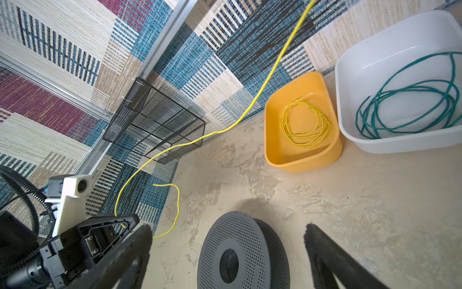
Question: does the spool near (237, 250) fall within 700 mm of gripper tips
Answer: yes

